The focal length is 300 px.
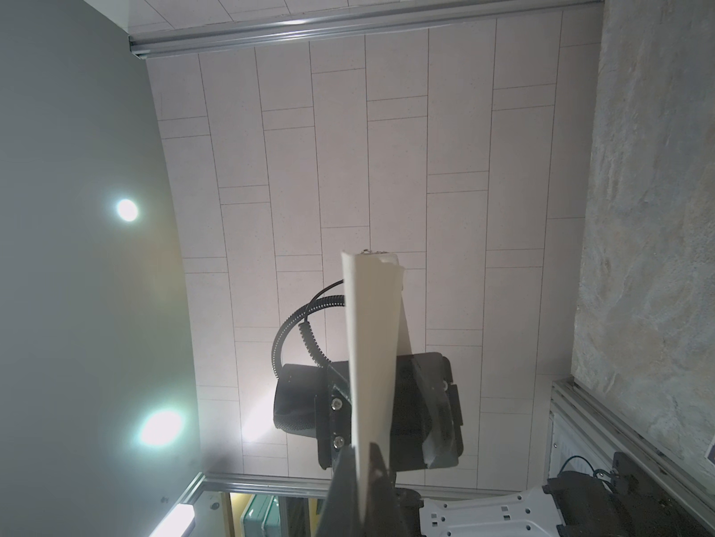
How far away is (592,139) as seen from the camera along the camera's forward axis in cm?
58.3

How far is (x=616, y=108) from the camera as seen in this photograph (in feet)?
1.704

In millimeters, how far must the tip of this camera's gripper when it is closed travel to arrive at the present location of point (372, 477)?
20

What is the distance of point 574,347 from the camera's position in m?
0.622

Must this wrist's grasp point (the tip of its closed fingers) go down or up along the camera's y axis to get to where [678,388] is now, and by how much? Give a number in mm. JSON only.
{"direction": "down", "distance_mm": 94}

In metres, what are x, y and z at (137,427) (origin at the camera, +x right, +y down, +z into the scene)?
(-0.488, 0.329, 0.649)

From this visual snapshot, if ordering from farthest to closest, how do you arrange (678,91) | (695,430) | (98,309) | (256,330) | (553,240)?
(256,330) > (553,240) > (98,309) > (678,91) > (695,430)

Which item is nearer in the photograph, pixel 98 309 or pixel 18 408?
pixel 18 408

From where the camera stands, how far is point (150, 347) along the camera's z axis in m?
0.695

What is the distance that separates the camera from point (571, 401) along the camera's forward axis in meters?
0.615

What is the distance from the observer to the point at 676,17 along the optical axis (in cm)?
41.9

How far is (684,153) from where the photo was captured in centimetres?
39.9

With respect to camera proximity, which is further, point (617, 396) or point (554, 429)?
point (554, 429)

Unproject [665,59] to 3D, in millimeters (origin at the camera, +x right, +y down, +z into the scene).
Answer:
(429, -270, 433)

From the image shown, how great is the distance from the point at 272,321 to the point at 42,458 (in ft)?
1.498

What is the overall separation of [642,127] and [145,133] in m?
0.970

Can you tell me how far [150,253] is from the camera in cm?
71.2

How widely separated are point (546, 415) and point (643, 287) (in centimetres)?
39.6

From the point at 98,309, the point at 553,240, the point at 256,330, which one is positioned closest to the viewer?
the point at 98,309

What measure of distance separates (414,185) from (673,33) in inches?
16.60

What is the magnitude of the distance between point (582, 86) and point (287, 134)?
0.626 meters

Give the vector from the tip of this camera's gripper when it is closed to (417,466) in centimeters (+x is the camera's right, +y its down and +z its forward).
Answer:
(4.3, 7.9, 11.9)

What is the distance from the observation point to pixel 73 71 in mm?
574

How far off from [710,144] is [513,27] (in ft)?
1.368

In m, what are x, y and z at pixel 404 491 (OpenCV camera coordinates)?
(0.074, 0.331, 0.460)

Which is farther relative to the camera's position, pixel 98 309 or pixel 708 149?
pixel 98 309

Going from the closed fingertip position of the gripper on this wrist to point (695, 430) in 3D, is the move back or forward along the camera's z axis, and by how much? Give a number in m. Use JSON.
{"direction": "forward", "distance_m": 0.276}
